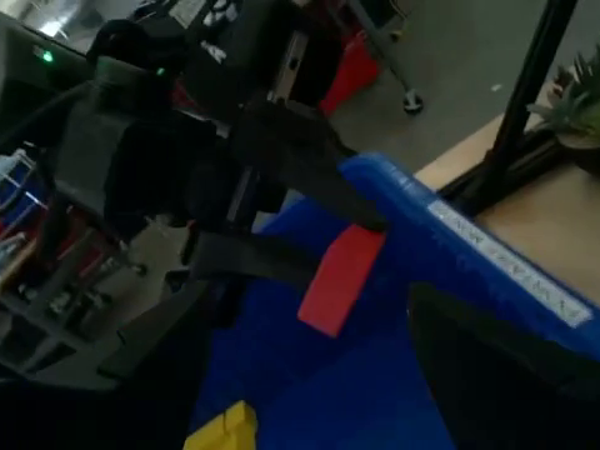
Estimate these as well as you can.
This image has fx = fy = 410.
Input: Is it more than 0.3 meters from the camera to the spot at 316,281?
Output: no
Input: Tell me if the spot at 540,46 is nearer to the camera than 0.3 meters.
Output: no
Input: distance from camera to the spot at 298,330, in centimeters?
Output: 47.9 centimeters
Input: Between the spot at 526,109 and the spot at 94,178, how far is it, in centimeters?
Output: 48.2 centimeters
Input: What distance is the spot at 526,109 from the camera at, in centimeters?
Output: 48.2 centimeters
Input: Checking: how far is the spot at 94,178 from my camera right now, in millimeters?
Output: 180 millimeters
